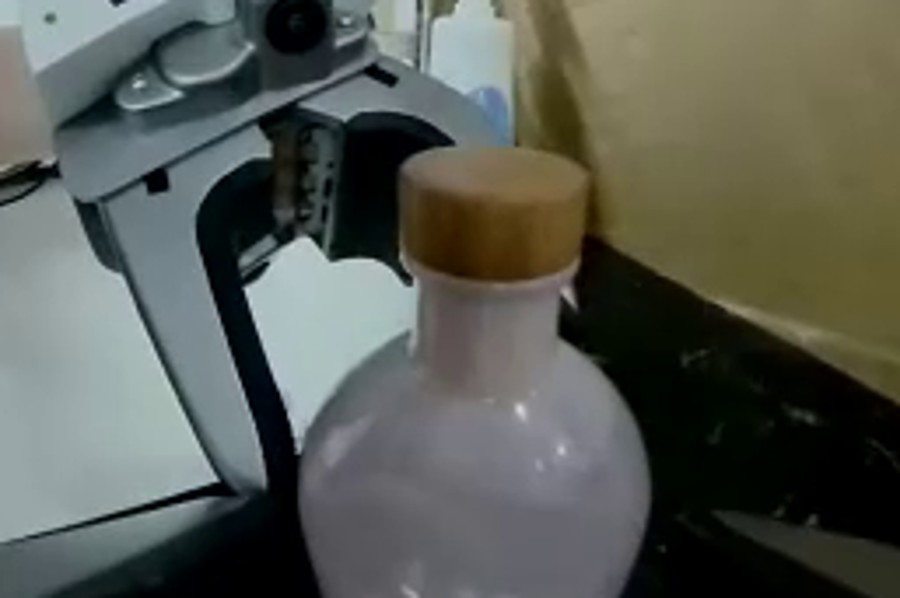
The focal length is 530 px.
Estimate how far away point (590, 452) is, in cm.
6.7
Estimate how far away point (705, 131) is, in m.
0.223
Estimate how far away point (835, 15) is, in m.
0.152
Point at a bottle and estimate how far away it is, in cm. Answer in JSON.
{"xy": [467, 501], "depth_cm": 6.3}
